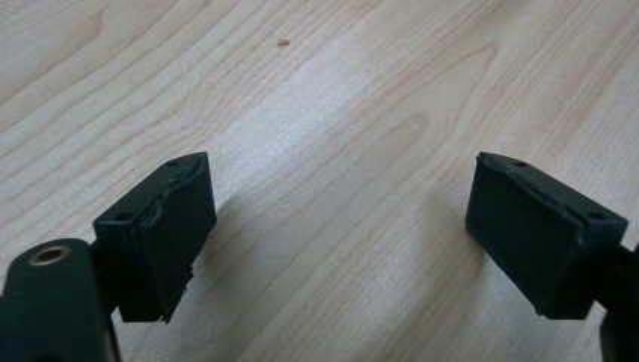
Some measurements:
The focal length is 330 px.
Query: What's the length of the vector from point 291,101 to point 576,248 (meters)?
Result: 0.094 meters
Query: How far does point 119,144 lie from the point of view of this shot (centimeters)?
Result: 11.2 centimeters
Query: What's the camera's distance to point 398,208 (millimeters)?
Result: 103 millimeters
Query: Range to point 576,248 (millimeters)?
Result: 55 millimeters
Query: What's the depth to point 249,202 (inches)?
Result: 4.1 inches
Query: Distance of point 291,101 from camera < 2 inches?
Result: No
